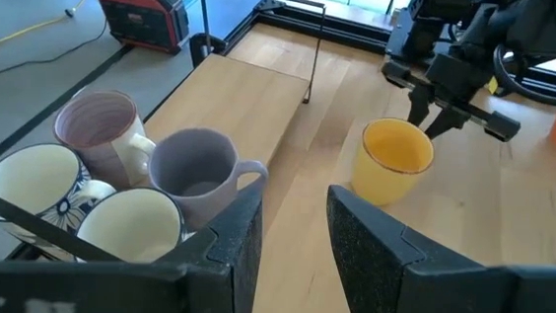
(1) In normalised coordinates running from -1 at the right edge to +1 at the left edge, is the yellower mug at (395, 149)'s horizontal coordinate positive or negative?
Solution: Negative
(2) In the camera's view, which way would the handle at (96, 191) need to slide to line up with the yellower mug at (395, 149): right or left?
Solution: Right
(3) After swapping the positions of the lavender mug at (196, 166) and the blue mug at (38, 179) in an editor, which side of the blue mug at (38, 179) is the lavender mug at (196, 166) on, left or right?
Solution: Left
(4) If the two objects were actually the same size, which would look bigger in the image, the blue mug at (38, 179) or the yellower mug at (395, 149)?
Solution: The blue mug
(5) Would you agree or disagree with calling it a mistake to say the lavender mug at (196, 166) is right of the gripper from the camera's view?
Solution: Agree
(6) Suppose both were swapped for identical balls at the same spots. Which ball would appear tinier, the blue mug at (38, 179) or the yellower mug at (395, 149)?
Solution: The yellower mug
